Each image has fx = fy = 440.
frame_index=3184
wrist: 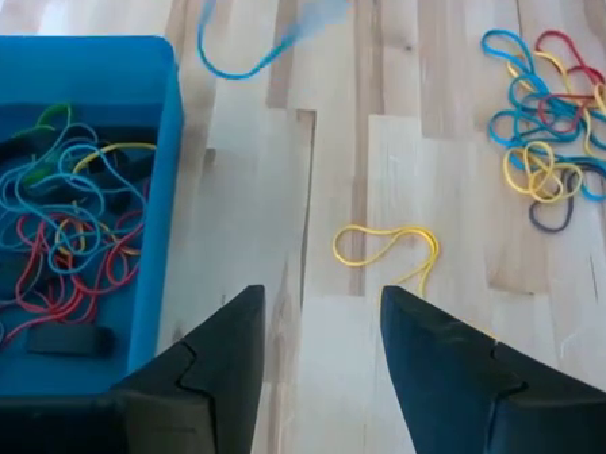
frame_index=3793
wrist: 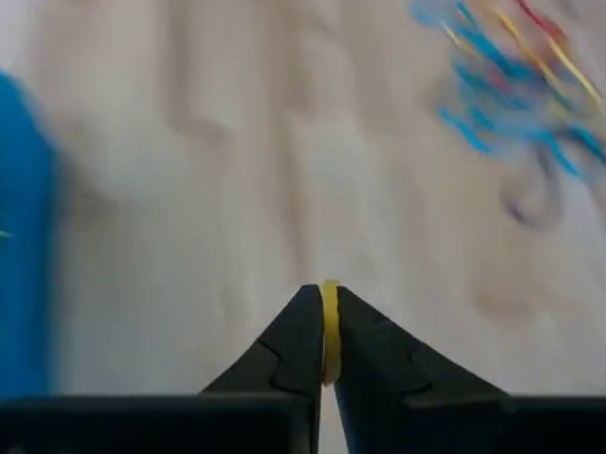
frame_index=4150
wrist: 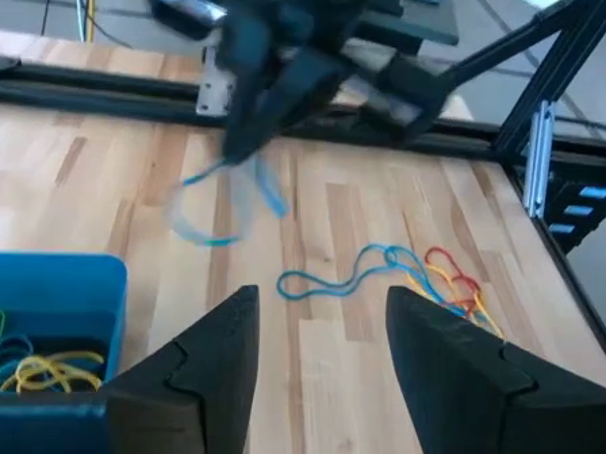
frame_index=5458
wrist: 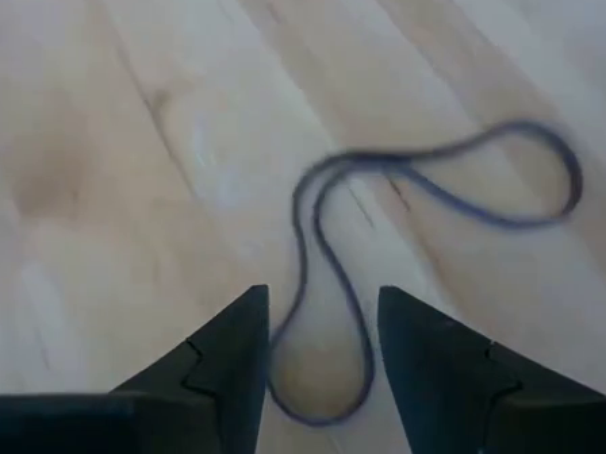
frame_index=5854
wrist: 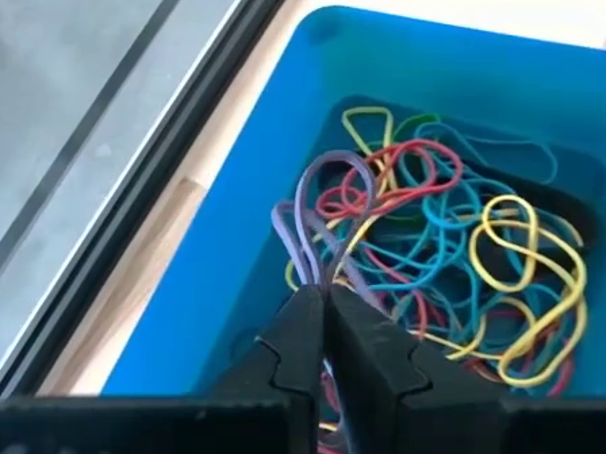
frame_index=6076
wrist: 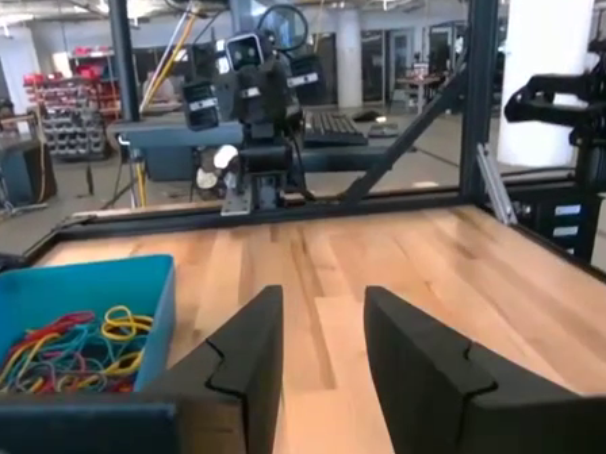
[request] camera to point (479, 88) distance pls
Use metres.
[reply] That's 0.720 m.
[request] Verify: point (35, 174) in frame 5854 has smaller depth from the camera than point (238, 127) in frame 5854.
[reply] No
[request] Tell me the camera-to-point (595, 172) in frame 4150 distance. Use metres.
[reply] Maybe 0.672 m.
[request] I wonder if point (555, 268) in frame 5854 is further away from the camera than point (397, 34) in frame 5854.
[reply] No
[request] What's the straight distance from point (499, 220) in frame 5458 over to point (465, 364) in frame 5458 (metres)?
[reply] That's roughly 0.075 m.
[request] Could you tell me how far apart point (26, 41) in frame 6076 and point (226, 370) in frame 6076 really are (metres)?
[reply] My estimate is 4.913 m.
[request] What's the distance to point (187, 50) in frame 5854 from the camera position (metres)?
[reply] It's about 1.569 m away.
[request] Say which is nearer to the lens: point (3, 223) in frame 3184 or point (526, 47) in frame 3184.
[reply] Pretty sure it's point (3, 223) in frame 3184.
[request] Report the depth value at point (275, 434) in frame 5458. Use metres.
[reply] 0.105 m, roughly.
